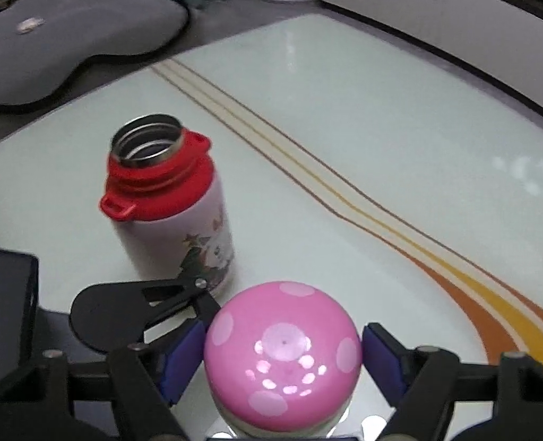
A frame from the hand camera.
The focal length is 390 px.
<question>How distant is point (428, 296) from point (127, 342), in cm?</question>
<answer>About 24 cm</answer>
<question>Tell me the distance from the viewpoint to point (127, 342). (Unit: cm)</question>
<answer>About 18 cm</answer>
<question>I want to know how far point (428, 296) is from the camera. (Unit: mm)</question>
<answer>About 310 mm</answer>
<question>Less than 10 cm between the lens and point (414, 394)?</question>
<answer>Yes</answer>
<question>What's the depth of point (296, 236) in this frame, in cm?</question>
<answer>About 36 cm</answer>
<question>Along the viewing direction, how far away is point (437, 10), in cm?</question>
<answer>About 147 cm</answer>
